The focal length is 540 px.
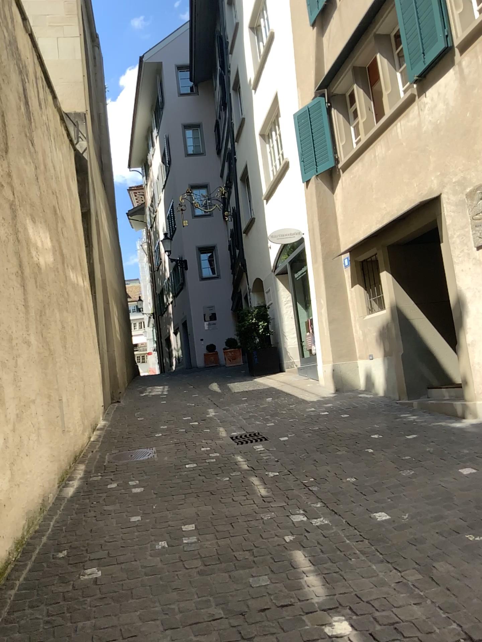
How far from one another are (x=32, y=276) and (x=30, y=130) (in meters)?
1.41

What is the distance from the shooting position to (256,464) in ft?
16.4

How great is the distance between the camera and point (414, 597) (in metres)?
2.58

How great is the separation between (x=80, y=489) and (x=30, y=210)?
95.6 inches

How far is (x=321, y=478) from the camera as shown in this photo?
14.4 feet

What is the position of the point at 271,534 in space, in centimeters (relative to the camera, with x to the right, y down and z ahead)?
(19, 137, 340)

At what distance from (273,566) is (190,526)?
31.8 inches

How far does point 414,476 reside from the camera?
4.18 m

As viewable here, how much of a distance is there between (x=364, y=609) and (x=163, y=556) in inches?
48.2

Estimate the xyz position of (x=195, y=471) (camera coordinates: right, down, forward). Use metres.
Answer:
(-0.42, 1.38, 4.86)

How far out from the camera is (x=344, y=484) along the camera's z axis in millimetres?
4223

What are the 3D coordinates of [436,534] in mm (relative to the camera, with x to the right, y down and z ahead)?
(1165, 1286, 3201)

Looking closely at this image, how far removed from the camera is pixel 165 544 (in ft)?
10.9

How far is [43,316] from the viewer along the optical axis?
4703 mm

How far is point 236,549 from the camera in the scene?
321 centimetres

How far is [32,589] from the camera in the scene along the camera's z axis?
2.88 metres
